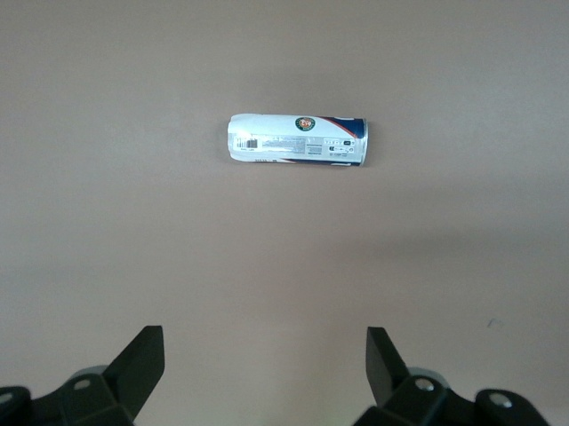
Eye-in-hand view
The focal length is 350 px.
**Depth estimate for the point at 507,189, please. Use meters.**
The depth is 0.584 m.

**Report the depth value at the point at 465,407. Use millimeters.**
About 102 mm from the camera.

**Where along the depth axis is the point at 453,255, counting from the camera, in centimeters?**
The depth is 60.6 cm.

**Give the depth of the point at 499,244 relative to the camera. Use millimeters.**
The point at 499,244 sits about 600 mm away.

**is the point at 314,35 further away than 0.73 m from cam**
Nope

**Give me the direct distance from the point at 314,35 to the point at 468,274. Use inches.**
Approximately 19.3 in.

